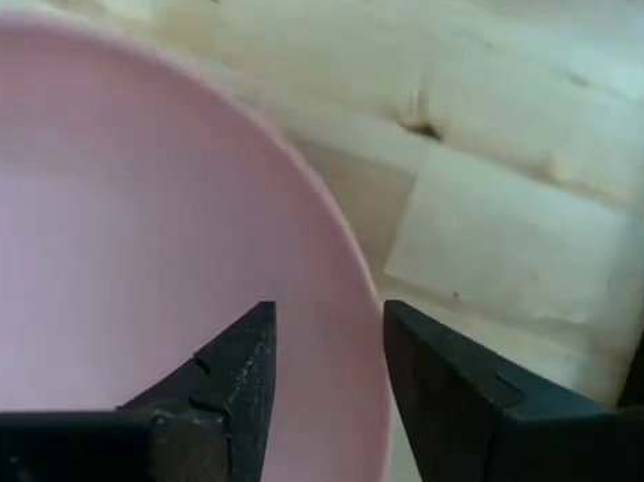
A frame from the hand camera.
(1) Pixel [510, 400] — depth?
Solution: Close to 2.4in.
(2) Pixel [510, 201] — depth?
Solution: Close to 5.6in.
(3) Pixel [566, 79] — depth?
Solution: Close to 5.6in.
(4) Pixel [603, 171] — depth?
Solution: Close to 5.7in.
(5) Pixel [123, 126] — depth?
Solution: Close to 4.9in.
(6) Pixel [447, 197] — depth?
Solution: Close to 5.6in.
